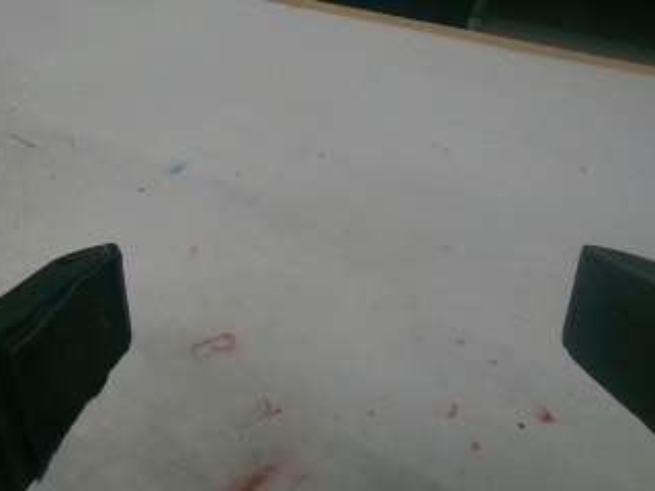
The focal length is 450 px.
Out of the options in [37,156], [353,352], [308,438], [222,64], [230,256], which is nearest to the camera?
[308,438]

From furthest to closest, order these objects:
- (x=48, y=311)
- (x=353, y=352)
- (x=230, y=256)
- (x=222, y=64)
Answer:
(x=222, y=64) > (x=230, y=256) > (x=353, y=352) > (x=48, y=311)

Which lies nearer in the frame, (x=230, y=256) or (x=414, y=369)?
(x=414, y=369)

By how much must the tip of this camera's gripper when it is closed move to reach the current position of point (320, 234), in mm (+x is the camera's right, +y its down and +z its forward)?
(-7, -11, 75)

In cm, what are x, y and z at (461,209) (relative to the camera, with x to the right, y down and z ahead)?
(6.2, -1.7, 20.9)

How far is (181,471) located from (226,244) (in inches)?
3.44

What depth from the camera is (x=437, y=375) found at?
0.144 meters

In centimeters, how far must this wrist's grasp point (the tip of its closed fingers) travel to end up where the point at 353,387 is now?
4.6

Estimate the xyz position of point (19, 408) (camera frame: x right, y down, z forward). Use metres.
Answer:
(-0.039, 0.021, 0.055)

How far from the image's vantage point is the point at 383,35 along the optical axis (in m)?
0.375

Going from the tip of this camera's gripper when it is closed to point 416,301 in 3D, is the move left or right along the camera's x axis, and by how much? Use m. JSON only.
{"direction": "right", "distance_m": 0.029}

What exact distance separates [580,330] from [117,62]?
0.320 metres

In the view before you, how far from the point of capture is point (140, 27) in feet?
1.146

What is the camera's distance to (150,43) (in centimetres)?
32.5

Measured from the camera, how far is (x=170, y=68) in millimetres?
296

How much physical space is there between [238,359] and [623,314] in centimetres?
10.5

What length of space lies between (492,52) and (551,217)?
217 mm

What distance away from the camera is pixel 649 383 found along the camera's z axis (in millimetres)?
73

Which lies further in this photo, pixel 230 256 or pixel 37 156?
pixel 37 156

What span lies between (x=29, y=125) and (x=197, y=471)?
212 millimetres

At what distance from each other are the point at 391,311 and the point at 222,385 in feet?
0.211

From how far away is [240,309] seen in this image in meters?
0.156

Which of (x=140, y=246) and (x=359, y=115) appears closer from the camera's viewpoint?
(x=140, y=246)

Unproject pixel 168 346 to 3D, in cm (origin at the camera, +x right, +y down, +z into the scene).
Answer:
(-5.2, 3.3, 14.2)

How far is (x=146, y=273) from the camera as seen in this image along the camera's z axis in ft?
0.537

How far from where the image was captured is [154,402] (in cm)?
12.8

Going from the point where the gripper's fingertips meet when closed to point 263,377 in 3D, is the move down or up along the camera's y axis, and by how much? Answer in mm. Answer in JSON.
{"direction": "down", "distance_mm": 35}
